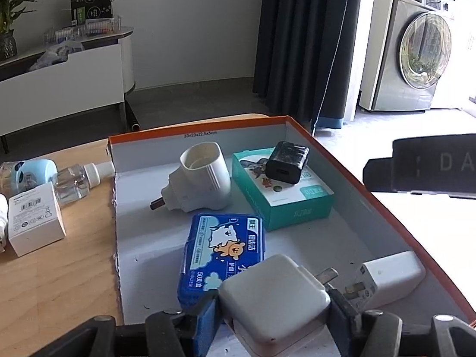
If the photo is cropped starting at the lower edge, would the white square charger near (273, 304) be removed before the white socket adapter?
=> Yes.
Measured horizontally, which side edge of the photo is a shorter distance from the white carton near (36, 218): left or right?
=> Left.
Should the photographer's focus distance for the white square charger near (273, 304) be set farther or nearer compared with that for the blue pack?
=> Nearer.
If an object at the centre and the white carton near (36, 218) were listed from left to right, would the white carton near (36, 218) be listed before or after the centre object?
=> Before.
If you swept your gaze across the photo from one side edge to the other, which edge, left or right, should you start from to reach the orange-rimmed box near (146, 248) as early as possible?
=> Left.
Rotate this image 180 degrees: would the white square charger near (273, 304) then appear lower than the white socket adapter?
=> No.
